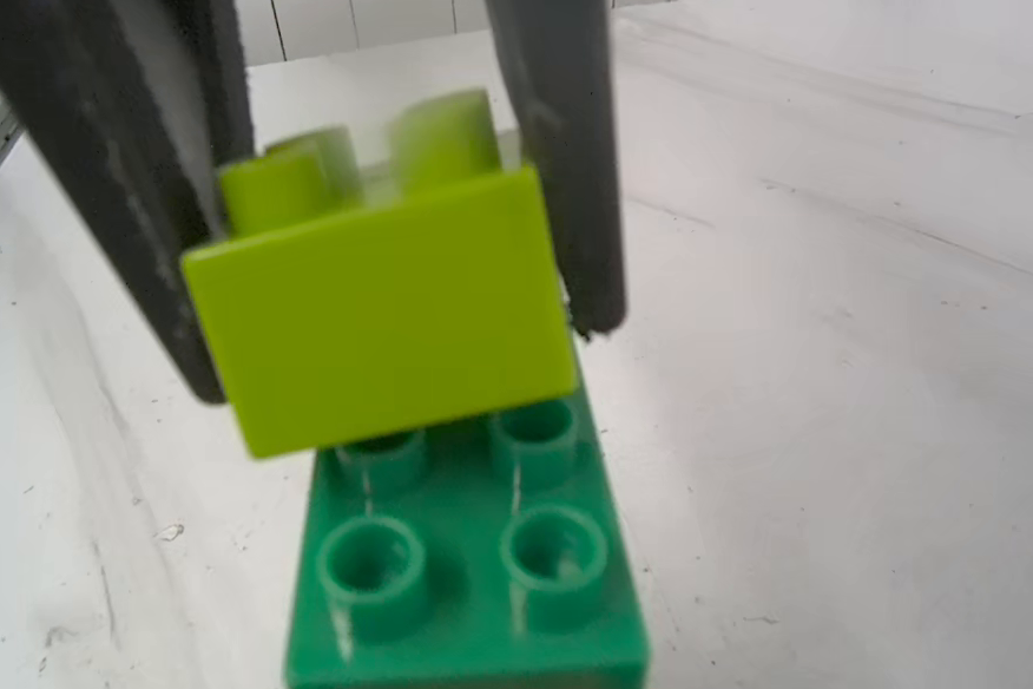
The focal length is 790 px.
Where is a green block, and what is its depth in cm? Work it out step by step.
Pixel: (377, 306)
Endpoints: (201, 321), (547, 234)
Apparent size = sqrt((547 - 201)**2 + (321 - 234)**2) = 357 px
Real size ~ 3.3 cm
Depth = focal length * real size / apparent size = 790 * 3.3 / 357 = 7.3 cm
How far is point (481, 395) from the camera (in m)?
0.08
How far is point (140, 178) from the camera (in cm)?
7.2
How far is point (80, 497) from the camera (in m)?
0.26
